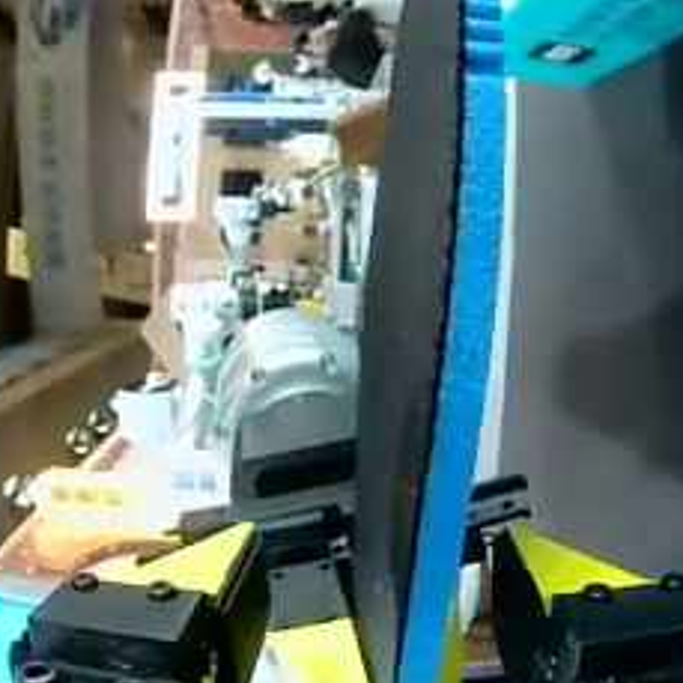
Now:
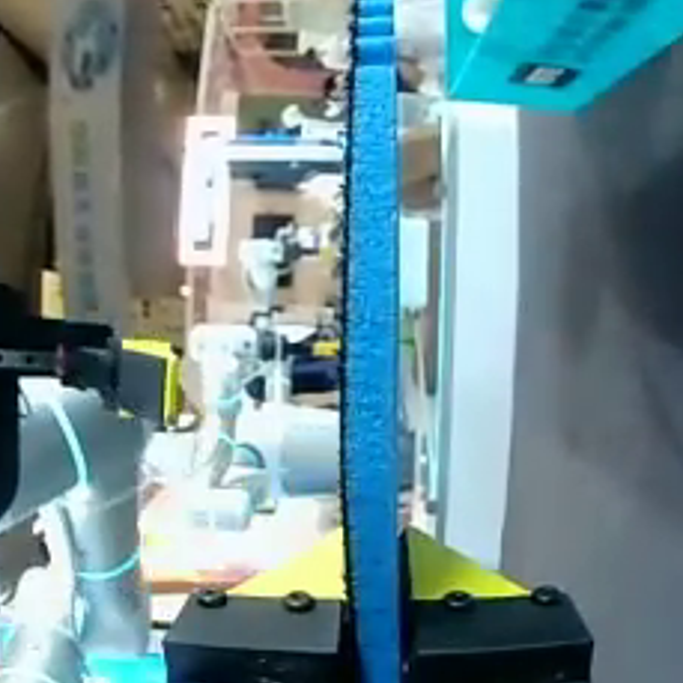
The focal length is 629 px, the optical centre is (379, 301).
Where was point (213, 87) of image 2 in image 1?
[183, 43]
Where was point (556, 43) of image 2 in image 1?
[581, 25]
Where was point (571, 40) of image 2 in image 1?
[596, 23]
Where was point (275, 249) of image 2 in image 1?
[251, 206]
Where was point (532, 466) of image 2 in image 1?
[528, 429]
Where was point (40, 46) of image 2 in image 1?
[8, 1]
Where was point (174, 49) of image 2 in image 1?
[142, 3]
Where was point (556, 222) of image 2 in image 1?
[558, 192]
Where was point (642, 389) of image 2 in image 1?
[651, 359]
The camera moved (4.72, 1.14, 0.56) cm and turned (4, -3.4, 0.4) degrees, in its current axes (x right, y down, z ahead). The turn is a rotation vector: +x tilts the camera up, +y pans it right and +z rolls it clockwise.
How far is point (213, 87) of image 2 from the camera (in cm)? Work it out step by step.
Same point in image 1: (183, 43)
Lens distortion: too large to triangulate
Depth ≈ 623.8 cm
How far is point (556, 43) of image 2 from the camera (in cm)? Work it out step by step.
Same point in image 1: (581, 25)
Lens distortion: too large to triangulate
Depth ≈ 43.6 cm
